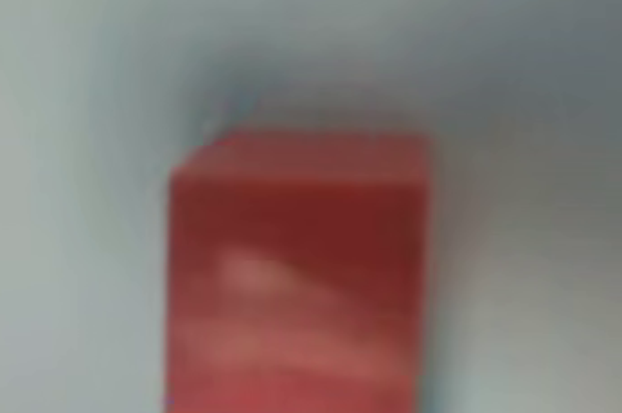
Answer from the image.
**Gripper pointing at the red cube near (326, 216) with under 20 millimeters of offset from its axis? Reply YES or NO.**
YES.

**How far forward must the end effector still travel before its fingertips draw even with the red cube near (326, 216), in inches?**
1.6

